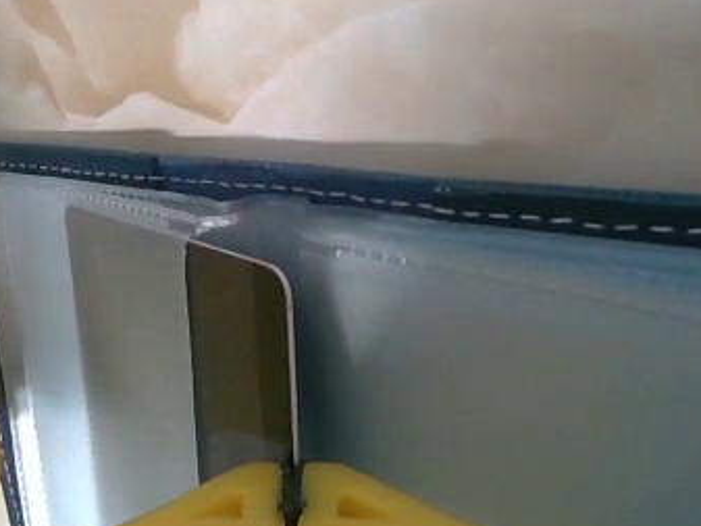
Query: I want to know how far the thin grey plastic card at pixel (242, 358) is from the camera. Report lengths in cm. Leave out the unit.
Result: 11.1
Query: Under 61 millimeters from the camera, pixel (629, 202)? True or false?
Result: false
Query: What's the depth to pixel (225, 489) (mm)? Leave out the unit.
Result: 84
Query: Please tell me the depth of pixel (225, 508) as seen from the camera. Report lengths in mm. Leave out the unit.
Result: 82
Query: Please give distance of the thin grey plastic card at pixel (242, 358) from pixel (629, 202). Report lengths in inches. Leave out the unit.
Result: 2.1
